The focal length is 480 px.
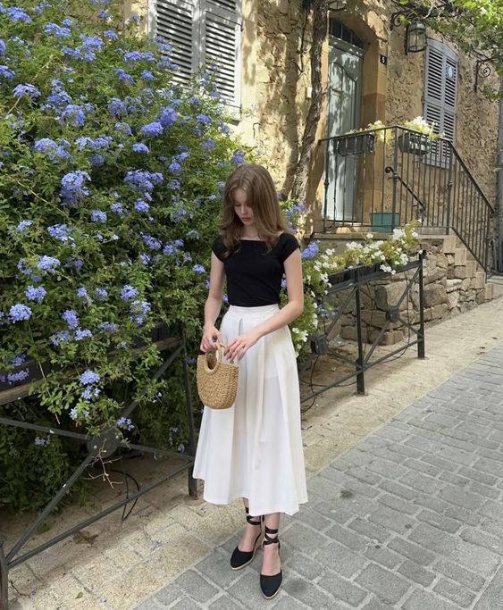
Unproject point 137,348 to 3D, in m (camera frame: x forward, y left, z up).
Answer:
(2.08, 0.50, -0.19)

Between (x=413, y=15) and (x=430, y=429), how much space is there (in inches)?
243

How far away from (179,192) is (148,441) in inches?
53.5

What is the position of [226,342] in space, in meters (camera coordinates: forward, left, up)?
(1.87, 0.10, -0.15)

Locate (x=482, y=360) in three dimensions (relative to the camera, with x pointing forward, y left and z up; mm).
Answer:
(4719, -2274, -547)

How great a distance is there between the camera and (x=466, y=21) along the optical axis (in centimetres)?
640

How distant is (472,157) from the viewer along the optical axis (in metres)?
9.59

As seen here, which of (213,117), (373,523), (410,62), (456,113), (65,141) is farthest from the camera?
(456,113)

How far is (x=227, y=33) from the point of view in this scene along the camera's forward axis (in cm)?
494

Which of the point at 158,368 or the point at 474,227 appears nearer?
the point at 158,368

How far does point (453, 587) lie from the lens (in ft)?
6.01

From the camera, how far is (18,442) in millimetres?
2115

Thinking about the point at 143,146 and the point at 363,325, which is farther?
the point at 363,325

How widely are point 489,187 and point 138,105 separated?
9.91 m

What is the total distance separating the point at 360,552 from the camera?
203cm

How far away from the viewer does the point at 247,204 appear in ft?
5.65

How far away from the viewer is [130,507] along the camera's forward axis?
2.40 meters

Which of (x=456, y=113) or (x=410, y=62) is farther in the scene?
(x=456, y=113)

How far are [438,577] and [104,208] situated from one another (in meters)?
2.03

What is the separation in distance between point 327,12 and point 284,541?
568 cm

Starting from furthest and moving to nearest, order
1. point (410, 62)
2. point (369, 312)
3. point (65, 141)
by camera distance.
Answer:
point (410, 62) → point (369, 312) → point (65, 141)

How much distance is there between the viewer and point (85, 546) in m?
2.12

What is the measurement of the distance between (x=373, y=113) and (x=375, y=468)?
551 centimetres
